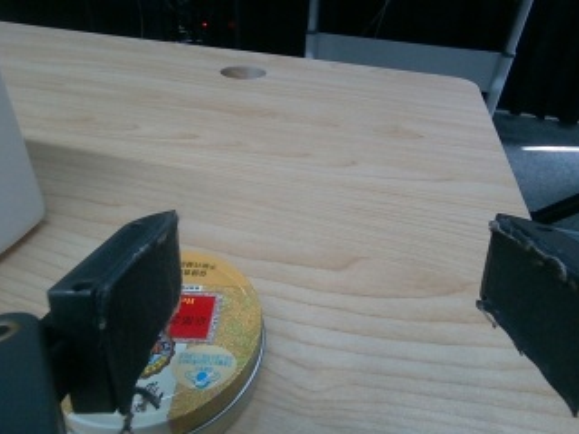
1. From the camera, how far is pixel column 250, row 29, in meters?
Approx. 1.526 m
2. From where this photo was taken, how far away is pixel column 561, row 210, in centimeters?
Approx. 104.9 cm
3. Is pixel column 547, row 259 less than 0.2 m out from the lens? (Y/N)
Y
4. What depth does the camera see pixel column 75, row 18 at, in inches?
Approx. 50.6 in
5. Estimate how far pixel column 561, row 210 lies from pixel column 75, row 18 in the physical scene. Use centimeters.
Approx. 158.9 cm
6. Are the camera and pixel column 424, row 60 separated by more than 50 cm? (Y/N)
Y
